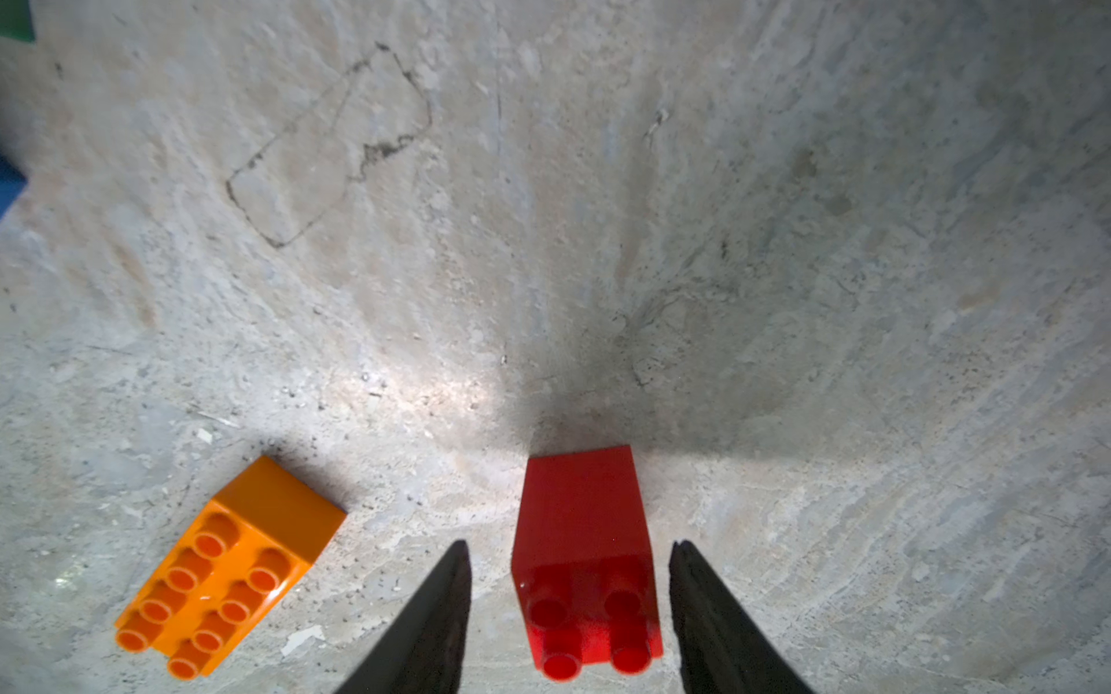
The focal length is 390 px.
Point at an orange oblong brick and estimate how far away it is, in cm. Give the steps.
Position in the image: (232, 568)
Edges: (165, 655), (300, 482)
Size in pixels = sqrt((300 - 165)^2 + (655 - 482)^2) = 219 px
True size ≈ 6.7 cm
Distance = focal length * true size / size in pixels = 390 * 6.7 / 219 = 11.9 cm
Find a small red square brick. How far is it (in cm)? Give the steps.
Position in the image: (586, 555)
Edges: (512, 575), (652, 557)
Size in pixels = sqrt((652 - 512)^2 + (575 - 557)^2) = 141 px
True size ≈ 3.0 cm
Distance = focal length * true size / size in pixels = 390 * 3.0 / 141 = 8.3 cm
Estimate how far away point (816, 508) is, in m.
0.127
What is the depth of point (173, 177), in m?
0.097
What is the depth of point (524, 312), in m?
0.108
